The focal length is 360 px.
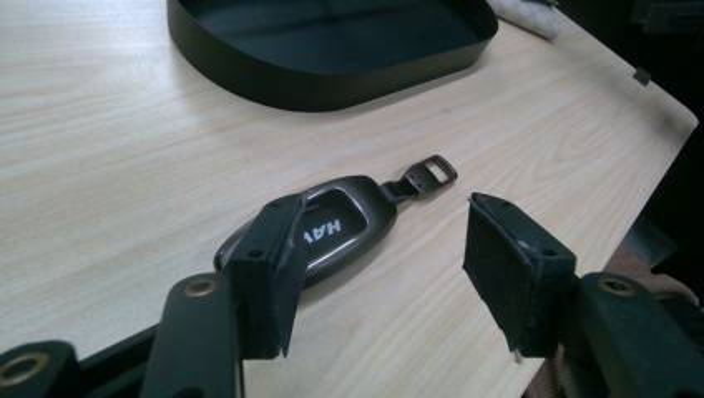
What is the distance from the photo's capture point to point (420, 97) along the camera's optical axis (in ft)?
0.894

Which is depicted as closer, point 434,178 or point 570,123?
point 434,178

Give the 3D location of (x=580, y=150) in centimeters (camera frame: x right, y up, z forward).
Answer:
(19.6, 4.2, 30.8)

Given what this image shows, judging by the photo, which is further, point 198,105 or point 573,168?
point 573,168

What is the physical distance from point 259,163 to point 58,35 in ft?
0.421

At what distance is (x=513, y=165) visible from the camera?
0.862 ft

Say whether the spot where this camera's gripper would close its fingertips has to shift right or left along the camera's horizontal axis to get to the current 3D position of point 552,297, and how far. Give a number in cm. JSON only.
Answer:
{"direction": "right", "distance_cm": 3.0}

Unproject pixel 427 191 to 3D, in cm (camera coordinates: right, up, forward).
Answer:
(4.3, 0.4, 20.5)

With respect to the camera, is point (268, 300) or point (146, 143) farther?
point (146, 143)

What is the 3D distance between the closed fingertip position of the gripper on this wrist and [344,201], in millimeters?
58

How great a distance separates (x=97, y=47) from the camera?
195mm

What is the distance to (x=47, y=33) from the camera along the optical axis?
18.9cm

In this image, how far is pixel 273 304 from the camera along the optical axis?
7.3 cm

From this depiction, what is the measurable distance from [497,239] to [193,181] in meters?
0.139

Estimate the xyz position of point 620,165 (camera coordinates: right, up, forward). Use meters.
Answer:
(0.237, 0.030, 0.316)

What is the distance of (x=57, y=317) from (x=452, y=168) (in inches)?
8.07

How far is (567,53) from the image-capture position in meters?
0.431

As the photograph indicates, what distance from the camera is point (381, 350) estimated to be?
0.153 m

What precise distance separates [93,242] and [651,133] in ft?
1.608

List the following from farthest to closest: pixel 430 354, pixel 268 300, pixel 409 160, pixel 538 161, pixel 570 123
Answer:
pixel 570 123 → pixel 538 161 → pixel 409 160 → pixel 430 354 → pixel 268 300

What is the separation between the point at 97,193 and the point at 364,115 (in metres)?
0.154

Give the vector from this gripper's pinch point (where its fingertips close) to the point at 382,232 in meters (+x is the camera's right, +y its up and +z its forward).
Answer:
(0.005, -0.008, 0.056)

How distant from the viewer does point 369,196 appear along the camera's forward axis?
0.175 meters

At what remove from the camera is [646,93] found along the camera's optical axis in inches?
17.57

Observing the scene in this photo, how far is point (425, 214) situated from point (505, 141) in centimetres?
11.6

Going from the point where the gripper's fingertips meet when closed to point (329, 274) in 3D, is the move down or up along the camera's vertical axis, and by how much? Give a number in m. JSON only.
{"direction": "down", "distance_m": 0.024}

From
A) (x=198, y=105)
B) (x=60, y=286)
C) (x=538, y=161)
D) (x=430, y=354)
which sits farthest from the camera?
(x=538, y=161)
